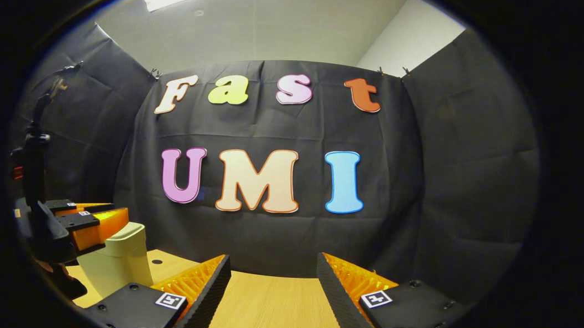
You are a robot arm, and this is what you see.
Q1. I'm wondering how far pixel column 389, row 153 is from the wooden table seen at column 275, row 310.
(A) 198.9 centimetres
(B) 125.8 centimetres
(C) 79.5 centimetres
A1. C

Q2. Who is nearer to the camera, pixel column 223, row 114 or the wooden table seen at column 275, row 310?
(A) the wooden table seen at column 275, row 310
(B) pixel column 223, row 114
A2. A

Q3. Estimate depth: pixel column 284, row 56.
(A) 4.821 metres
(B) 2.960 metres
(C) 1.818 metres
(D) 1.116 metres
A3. C

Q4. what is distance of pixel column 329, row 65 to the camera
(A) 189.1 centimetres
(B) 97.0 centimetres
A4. B

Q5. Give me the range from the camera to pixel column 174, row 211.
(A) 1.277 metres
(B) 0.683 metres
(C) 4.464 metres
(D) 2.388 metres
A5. B

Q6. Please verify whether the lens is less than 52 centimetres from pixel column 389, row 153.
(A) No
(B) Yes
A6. A

